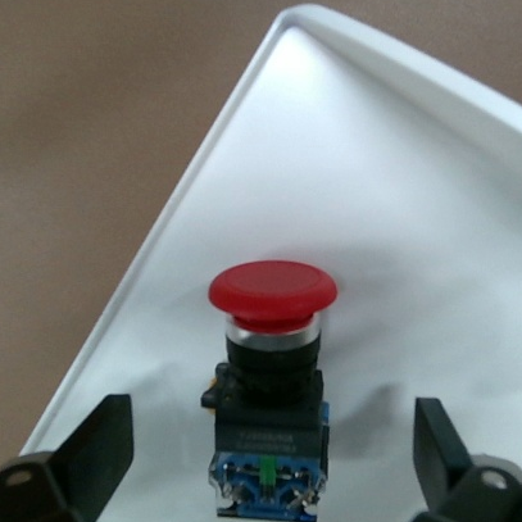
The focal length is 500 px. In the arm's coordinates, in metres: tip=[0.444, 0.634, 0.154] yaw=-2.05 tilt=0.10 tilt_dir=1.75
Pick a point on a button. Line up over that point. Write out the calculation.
Button: pixel (271, 371)
Spot straight below the gripper: (278, 412)
Gap right in the image ≈ 0.001 m
Gap up in the image ≈ 0.021 m
Image right, in the arm's axes = (cos(yaw), sin(yaw)) = (cos(-2.05), sin(-2.05)) = (-0.461, -0.887)
Image up, in the arm's axes = (-sin(yaw), cos(yaw)) = (0.887, -0.461)
Move = gap right × image right + gap up × image up = 0.001 × (-0.461, -0.887) + 0.021 × (0.887, -0.461) = (0.018, -0.011) m
Goal = tip + move = (0.444, 0.634) + (0.018, -0.011) = (0.462, 0.623) m
Length of the move = √(0.018² + (-0.011)²) = 0.021 m
Lined up already (within 0.02 m)? 0.021 ≥ 0.02, so no
